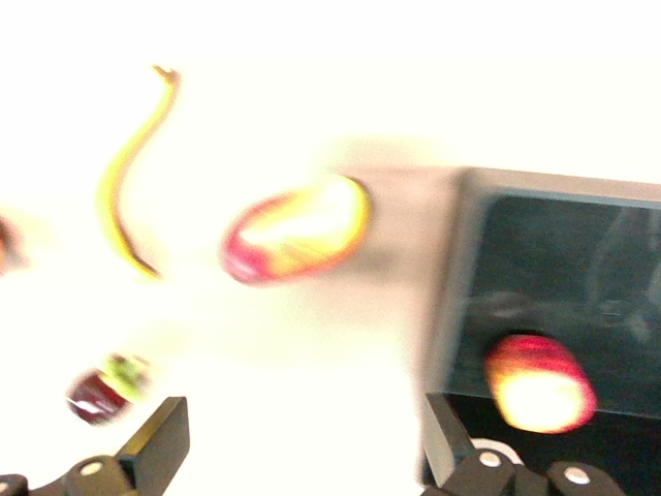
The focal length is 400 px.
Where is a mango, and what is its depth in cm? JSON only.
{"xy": [296, 228], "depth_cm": 28.6}
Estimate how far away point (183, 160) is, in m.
0.33
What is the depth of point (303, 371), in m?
0.41
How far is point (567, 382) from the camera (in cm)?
29.8
